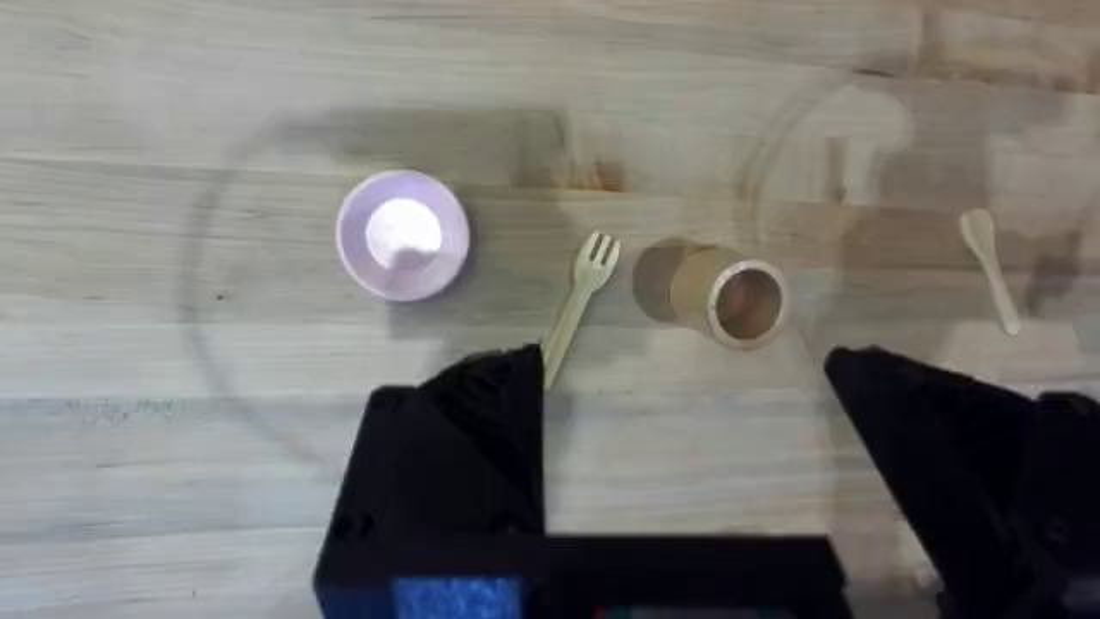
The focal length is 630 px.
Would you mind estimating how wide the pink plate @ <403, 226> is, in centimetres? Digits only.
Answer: 7.9
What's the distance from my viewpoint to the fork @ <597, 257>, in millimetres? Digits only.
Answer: 420
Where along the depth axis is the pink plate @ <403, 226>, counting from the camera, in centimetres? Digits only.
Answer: 38.6
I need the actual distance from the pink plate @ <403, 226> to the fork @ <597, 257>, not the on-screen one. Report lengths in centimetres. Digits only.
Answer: 12.8
